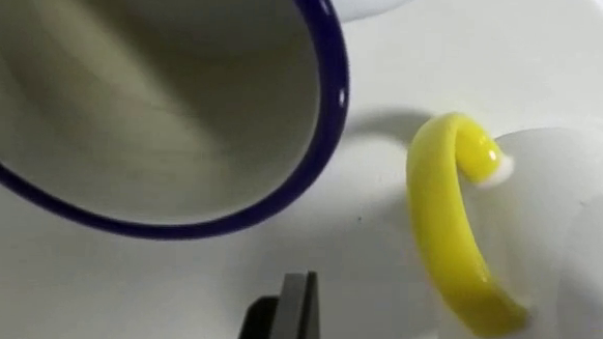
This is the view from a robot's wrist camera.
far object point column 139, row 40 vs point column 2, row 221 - point column 2, row 221
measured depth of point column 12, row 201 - 29.1 cm
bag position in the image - not visible
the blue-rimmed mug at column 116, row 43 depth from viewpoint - 22.3 cm
